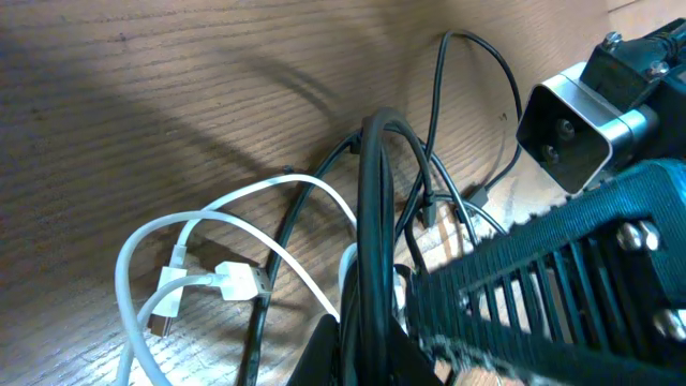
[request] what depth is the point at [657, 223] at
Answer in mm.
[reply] 84mm
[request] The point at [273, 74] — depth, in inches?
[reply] 6.6in
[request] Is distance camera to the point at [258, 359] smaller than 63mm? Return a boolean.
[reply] false
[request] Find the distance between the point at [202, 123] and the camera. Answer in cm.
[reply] 14.3cm
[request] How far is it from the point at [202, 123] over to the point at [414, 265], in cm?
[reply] 15.3cm
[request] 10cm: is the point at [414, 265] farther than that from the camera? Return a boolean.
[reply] true
